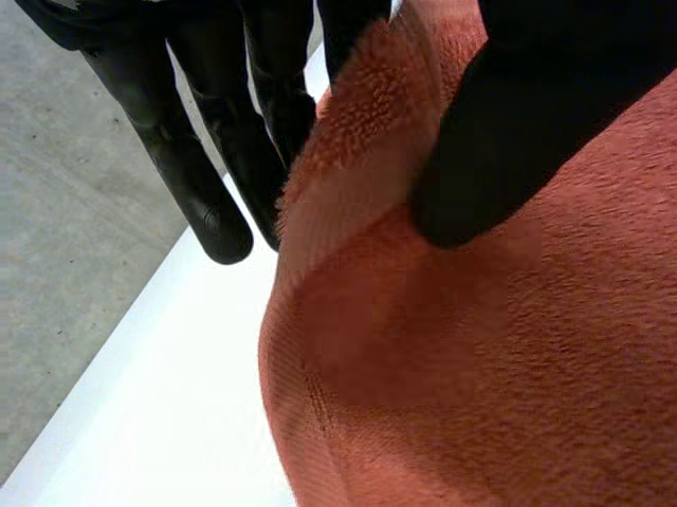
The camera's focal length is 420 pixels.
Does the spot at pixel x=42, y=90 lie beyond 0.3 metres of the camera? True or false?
true
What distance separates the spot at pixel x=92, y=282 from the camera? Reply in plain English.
That's 0.520 metres.
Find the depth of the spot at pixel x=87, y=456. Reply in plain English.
It's about 0.368 metres away.
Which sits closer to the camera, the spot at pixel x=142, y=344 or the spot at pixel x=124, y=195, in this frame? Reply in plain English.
the spot at pixel x=142, y=344
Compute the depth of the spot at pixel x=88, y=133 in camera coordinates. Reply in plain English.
0.518 metres or so.
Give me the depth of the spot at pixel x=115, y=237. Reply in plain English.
Looks like 0.537 metres.
